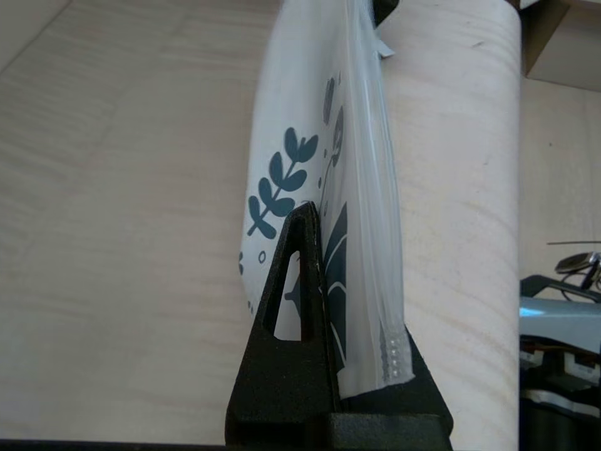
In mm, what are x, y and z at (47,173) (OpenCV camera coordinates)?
(-152, -31, 235)

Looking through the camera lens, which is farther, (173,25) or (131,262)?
(173,25)

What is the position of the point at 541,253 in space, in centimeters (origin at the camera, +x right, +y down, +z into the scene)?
(65.0, 7.6, 111.9)

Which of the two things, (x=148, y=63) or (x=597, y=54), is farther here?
(x=597, y=54)

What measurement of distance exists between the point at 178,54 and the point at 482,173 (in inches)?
8.81

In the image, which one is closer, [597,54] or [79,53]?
[79,53]

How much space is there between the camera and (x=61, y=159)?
0.790 feet

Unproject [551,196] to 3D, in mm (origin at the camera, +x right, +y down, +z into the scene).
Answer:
(735, -83, 1219)

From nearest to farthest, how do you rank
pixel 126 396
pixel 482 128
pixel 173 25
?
pixel 126 396 < pixel 482 128 < pixel 173 25

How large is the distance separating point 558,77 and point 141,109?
1.596 meters

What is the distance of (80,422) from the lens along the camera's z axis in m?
0.167

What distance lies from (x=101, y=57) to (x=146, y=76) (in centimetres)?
4.2

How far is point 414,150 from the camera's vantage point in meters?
0.250

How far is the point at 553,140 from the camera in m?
1.332

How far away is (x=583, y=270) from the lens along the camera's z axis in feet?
1.777

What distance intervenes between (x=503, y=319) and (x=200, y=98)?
223 mm

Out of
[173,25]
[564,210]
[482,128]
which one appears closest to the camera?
[482,128]

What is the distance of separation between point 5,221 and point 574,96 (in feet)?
5.643

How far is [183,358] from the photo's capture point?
18.3 cm

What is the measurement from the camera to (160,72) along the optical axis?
283 millimetres

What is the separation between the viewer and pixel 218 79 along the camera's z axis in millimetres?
280

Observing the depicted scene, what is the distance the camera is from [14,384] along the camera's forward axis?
6.83 inches

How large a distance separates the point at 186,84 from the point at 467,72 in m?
0.196
